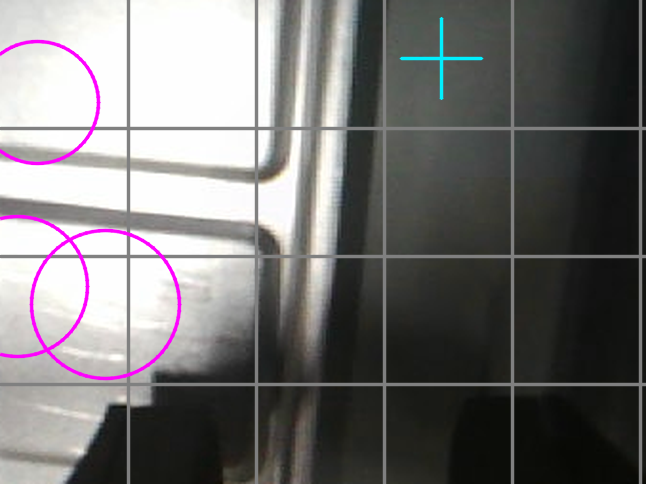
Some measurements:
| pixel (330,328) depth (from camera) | 13.1 cm |
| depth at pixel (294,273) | 12.9 cm |
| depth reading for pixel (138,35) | 12.1 cm |
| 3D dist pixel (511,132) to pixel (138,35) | 5.0 cm |
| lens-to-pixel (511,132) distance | 12.3 cm |
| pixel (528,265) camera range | 12.5 cm |
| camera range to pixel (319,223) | 12.4 cm |
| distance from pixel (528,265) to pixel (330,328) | 2.8 cm |
